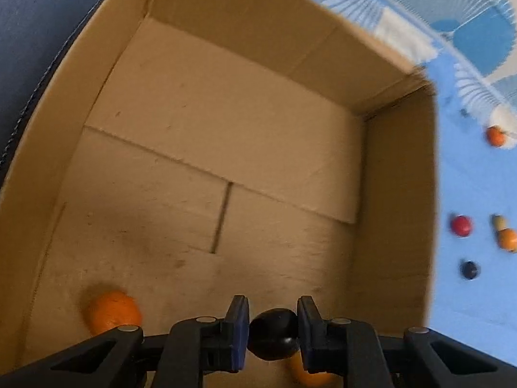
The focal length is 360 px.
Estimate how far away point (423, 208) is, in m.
0.279
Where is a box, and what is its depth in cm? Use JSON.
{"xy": [236, 147], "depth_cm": 31.3}
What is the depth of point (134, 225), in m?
0.262
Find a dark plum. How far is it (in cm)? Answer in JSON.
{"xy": [272, 337], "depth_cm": 13.8}
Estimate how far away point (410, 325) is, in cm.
25.0
